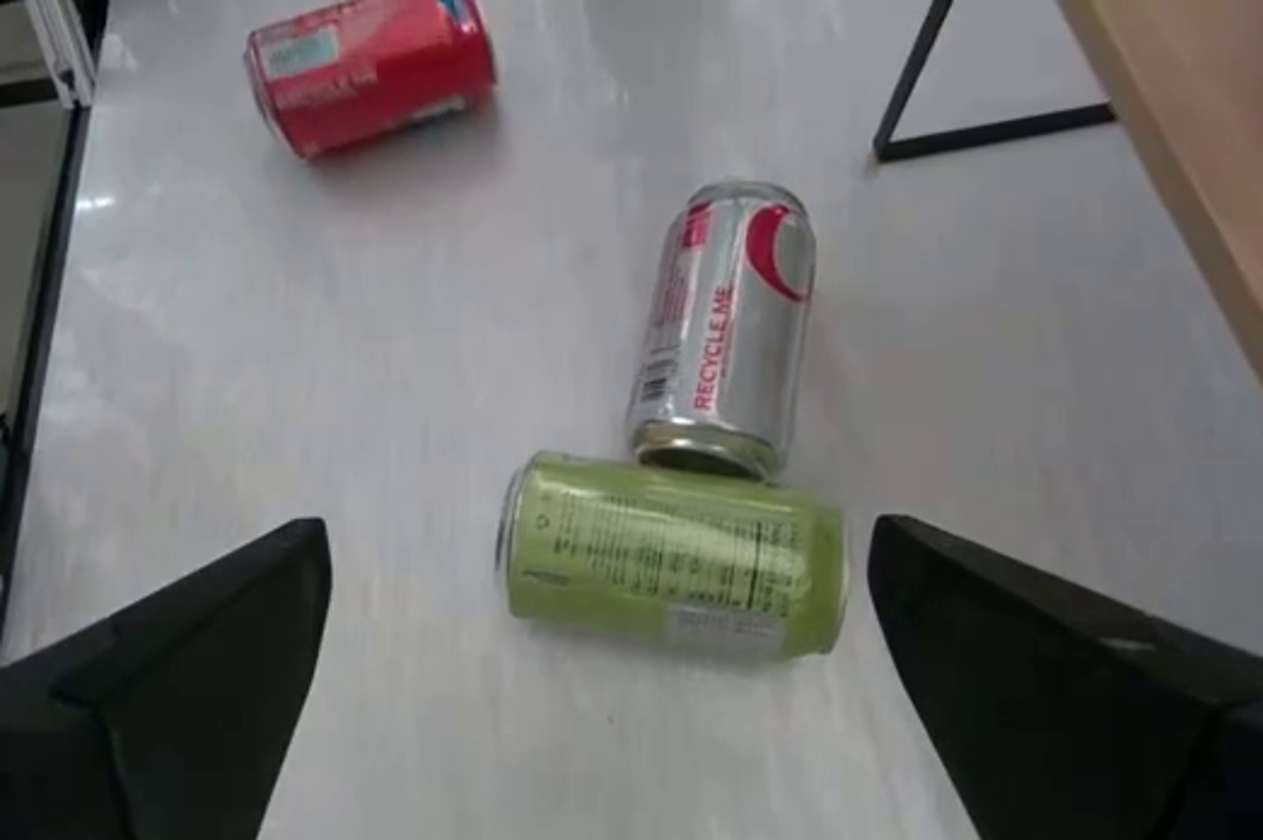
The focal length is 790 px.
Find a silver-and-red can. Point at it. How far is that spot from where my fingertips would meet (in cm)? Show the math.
Where the fingertips would meet: at (605, 567), depth ≈ 10.9 cm
Silver-and-red can: at (728, 331), depth ≈ 29.8 cm
Ahead = object depth - fingertip depth = 29.8 - 10.9 = 18.9 cm
Right of the fingertips ≈ 6.5 cm
Down from the fingertips ≈ -5.7 cm
Total distance = √(ahead² + right² + down²) = √(18.9² + 6.5² + (-5.7)²) = 20.8 cm
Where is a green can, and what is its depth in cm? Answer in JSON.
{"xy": [672, 556], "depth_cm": 27.1}
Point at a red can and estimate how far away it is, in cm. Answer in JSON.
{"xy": [370, 71], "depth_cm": 38.4}
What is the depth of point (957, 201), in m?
0.380
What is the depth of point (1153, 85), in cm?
22.1
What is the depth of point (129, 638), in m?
0.070
